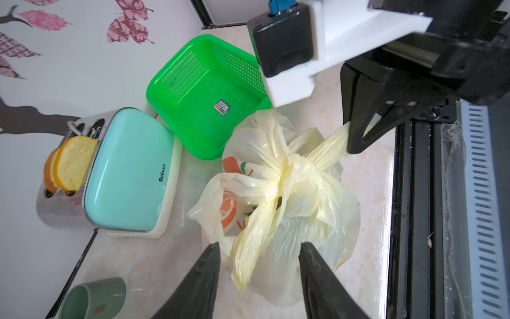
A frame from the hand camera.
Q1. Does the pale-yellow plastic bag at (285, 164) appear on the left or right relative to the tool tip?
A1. right

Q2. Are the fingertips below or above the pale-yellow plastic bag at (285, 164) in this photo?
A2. below

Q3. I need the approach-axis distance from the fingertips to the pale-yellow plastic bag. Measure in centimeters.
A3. around 6.7cm

